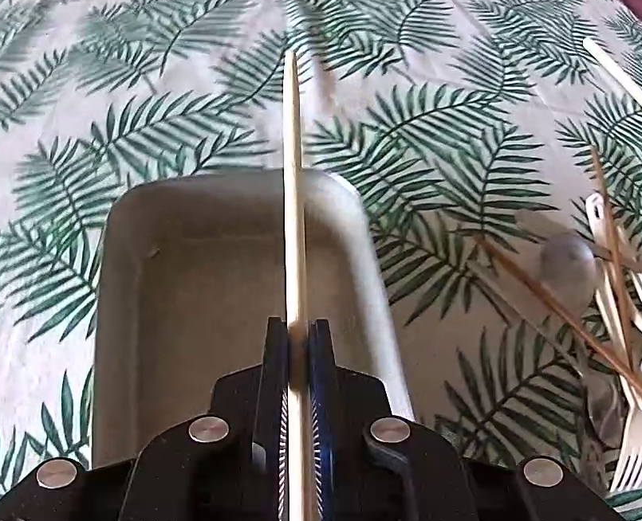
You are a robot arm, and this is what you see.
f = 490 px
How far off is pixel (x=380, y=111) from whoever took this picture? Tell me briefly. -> 0.35 meters, roughly.
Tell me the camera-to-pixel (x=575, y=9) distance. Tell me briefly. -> It's roughly 0.51 meters from the lens.
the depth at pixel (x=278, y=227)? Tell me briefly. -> Approximately 0.27 meters.
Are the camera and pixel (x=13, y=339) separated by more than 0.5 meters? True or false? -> false
